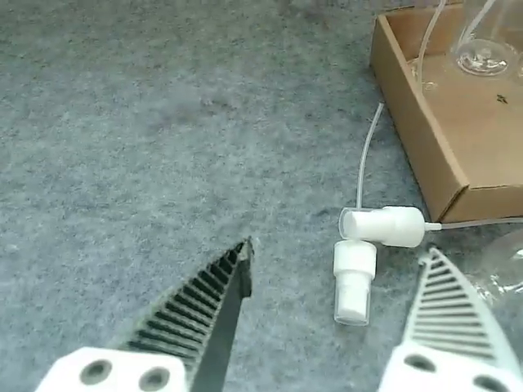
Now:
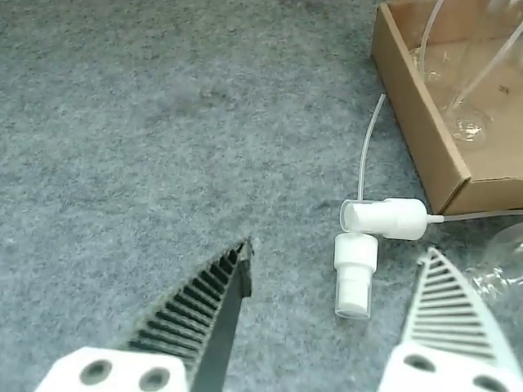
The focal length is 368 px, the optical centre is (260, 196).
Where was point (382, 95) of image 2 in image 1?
[381, 104]
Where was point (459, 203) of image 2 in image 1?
[457, 211]
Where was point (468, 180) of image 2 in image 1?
[466, 187]
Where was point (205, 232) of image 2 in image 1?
[206, 239]
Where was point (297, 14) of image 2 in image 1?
[297, 24]
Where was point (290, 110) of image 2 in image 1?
[290, 119]
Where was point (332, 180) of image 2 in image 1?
[331, 188]
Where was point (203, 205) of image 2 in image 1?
[204, 212]
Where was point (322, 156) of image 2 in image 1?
[321, 164]
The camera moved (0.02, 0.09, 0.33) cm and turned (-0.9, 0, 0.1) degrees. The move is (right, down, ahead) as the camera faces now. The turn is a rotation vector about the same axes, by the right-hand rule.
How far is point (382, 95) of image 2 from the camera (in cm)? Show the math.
In image 1: (381, 104)
Lens distortion: small
Corrected for the turn = (381, 104) rotated by (0.9, 0, -0.1) degrees = (381, 98)
Shift in y = 98 - 95 = 3 px, too small to triangulate
Estimated depth ≈ 26.8 cm
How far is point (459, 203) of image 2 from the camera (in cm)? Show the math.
In image 1: (457, 211)
Lens distortion: small
Corrected for the turn = (457, 211) rotated by (0.9, 0, -0.1) degrees = (457, 205)
Shift in x = 457 - 459 = -2 px, too small to triangulate
Estimated depth ≈ 20.0 cm
